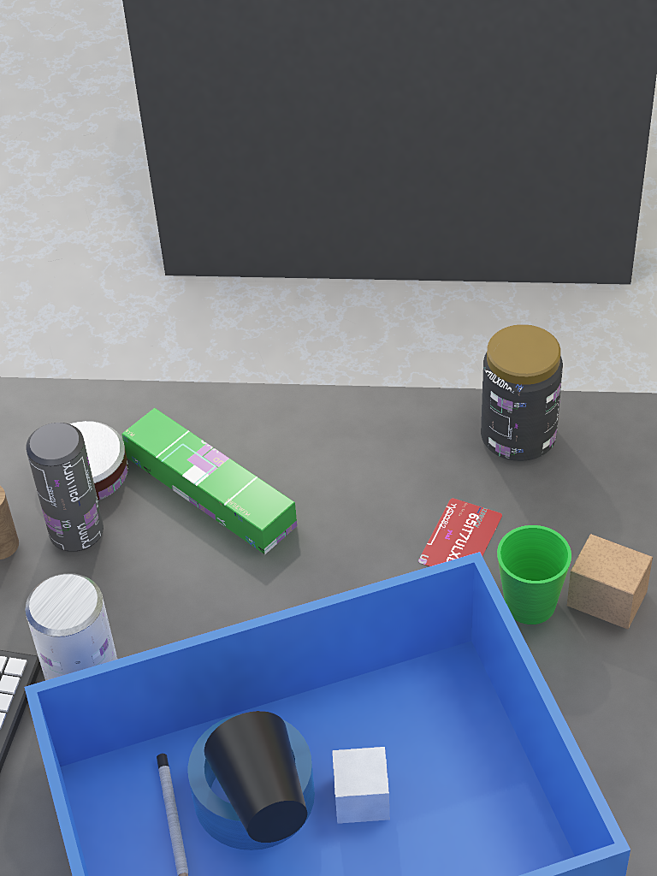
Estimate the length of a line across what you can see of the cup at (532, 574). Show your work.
True size ≈ 5.9 cm
Endpoints: (498, 563), (562, 584)
Apparent size = √((562 − 498)² + (584 − 563)²) = 67 px
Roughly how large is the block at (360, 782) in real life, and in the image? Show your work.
True size ≈ 6.1 cm
Endpoints: (358, 748), (364, 821)
Apparent size = √((364 − 358)² + (821 − 748)²) = 73 px
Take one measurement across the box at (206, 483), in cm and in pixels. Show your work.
True size ≈ 5.6 cm
Endpoints: (193, 503), (225, 456)
Apparent size = √((225 − 193)² + (503 − 456)²) = 57 px
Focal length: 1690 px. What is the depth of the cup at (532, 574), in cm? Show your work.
Depth = focal length × true size ÷ apparent size = 1690 × 5.9 ÷ 67 = 148.8 cm
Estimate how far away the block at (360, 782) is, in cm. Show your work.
Depth = focal length × true size ÷ apparent size = 1690 × 6.1 ÷ 73 = 141.2 cm
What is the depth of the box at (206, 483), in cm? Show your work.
Depth = focal length × true size ÷ apparent size = 1690 × 5.6 ÷ 57 = 166.0 cm
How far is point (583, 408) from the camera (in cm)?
172.2
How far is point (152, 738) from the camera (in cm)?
148.0
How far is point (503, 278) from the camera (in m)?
3.130
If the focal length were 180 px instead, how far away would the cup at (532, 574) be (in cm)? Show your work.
Depth = focal length × true size ÷ apparent size = 180 × 5.9 ÷ 67 = 15.9 cm
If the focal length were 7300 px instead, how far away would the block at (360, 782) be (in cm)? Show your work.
Depth = focal length × true size ÷ apparent size = 7300 × 6.1 ÷ 73 = 610.0 cm
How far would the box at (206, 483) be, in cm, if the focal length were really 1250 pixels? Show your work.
Depth = focal length × true size ÷ apparent size = 1250 × 5.6 ÷ 57 = 122.8 cm
